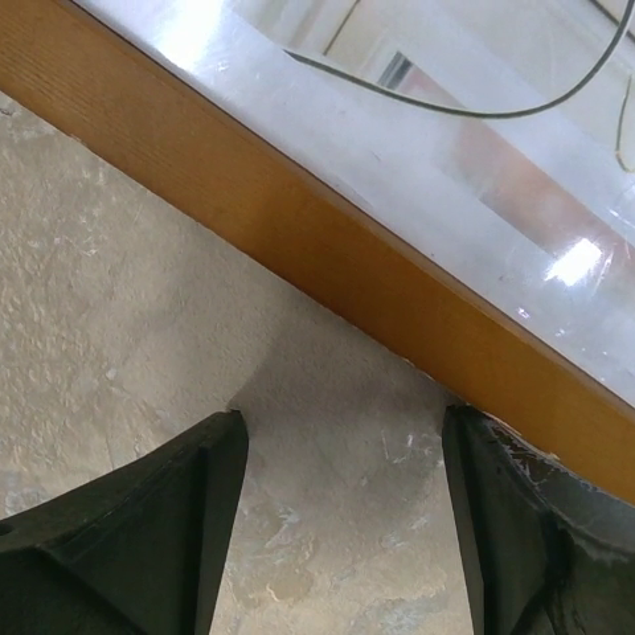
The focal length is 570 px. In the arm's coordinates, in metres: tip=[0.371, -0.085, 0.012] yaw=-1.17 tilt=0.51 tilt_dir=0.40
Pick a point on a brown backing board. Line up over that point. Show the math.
Brown backing board: pixel (35, 45)
Spot straight below the gripper: (346, 414)
Offset right in the picture ≈ -0.063 m
Offset up in the picture ≈ 0.087 m
Picture right, in the arm's axes = (cos(yaw), sin(yaw)) = (cos(-1.17), sin(-1.17)) = (0.390, -0.921)
Picture up, in the arm's axes = (-sin(yaw), cos(yaw)) = (0.921, 0.390)
Move = offset right × picture right + offset up × picture up = -0.063 × (0.390, -0.921) + 0.087 × (0.921, 0.390) = (0.056, 0.092) m
Goal = tip + move = (0.371, -0.085) + (0.056, 0.092) = (0.427, 0.007) m
Distance to move = √(0.056² + 0.092²) = 0.108 m
Lined up before moving (within 0.02 m)? 0.108 ≥ 0.02, so no
